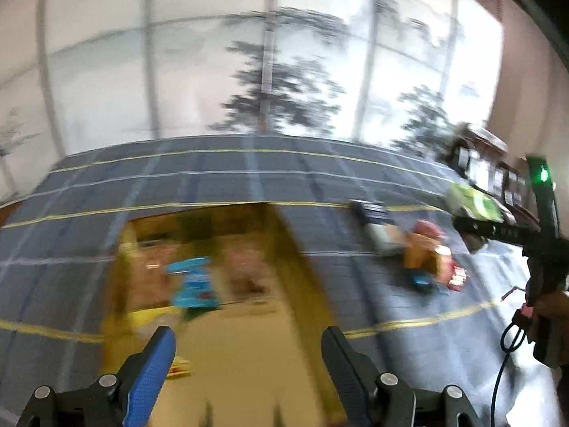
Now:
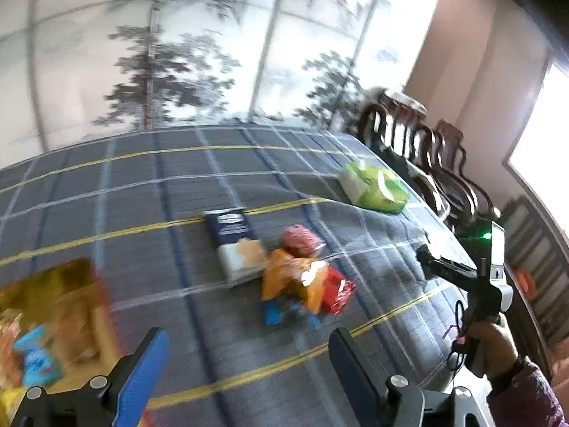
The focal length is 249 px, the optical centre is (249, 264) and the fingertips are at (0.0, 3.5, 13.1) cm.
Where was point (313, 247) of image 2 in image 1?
[438, 235]
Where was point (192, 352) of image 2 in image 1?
[357, 299]
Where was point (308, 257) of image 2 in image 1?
[436, 243]
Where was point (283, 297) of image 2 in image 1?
[421, 268]
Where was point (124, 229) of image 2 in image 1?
[284, 200]
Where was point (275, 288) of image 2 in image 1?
[416, 258]
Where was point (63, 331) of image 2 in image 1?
[231, 263]
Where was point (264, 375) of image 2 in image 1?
[411, 325]
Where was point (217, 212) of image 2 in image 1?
[361, 201]
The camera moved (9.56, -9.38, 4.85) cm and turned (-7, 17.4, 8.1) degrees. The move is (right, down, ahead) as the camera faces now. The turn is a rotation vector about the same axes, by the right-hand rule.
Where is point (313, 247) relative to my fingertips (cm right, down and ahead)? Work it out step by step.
In image 1: (438, 235)
Lens distortion: too large to triangulate
Depth by eye: about 30.1 cm
Right of the camera: about 8.0 cm
Down from the camera: about -2.2 cm
Offset = (right, down, depth) - fingertips = (8.0, -2.2, 30.1) - (0.0, 3.5, 13.1) = (8.0, -5.7, 17.0) cm
Between the fingers? no
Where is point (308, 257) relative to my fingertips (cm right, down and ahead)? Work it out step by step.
In image 1: (436, 243)
Lens distortion: too large to triangulate
Depth by eye: about 30.2 cm
Right of the camera: about 7.4 cm
Down from the camera: about -0.9 cm
Offset = (right, down, depth) - fingertips = (7.4, -0.9, 30.2) - (0.0, 3.5, 13.1) = (7.4, -4.4, 17.1) cm
Between the fingers? no
